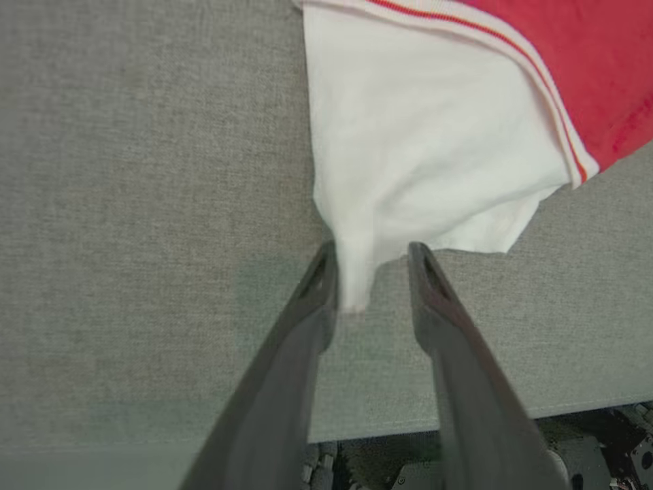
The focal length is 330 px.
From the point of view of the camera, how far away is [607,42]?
14.0 centimetres

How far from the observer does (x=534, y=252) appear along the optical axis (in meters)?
0.154

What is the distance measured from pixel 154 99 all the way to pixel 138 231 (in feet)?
0.162

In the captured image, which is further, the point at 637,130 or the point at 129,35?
the point at 637,130

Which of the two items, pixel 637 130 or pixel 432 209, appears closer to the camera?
pixel 432 209

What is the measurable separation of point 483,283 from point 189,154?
0.139 metres

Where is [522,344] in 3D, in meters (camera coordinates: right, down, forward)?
(0.100, 0.051, 0.160)

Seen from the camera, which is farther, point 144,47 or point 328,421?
point 328,421

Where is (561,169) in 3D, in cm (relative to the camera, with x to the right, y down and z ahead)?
(11.5, -3.7, 14.8)

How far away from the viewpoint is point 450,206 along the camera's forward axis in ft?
0.441

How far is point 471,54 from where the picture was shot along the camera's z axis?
13.2cm

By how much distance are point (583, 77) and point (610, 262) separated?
0.098 metres

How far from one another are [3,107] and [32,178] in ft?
0.086

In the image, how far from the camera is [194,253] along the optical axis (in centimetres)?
13.4

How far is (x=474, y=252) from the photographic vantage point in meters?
0.150

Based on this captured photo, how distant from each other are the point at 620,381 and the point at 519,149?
0.507 feet

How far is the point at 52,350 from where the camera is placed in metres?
0.132

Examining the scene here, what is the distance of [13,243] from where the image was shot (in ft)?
0.412

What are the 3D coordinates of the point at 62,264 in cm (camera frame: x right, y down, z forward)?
(-9.5, 0.7, 12.9)

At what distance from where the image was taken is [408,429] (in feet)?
0.523

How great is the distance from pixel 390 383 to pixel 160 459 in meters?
0.102
